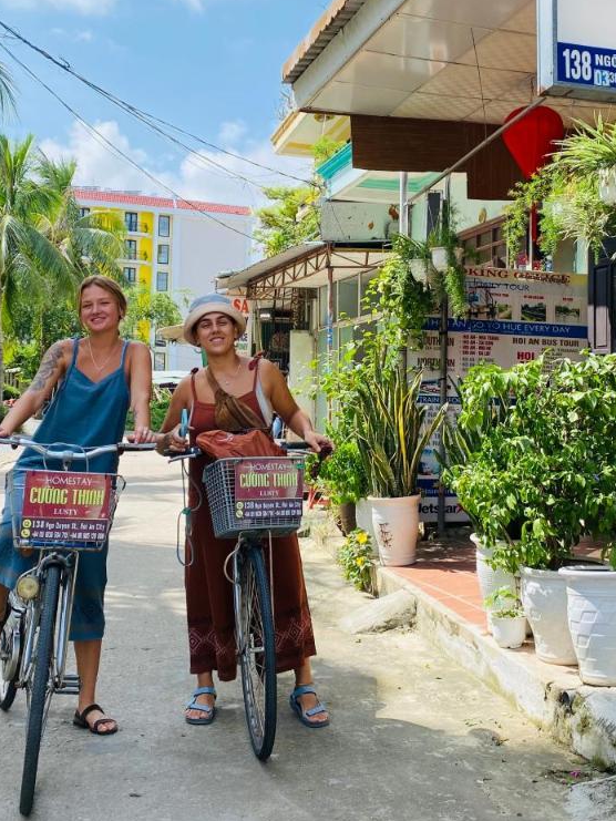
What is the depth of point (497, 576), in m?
5.078
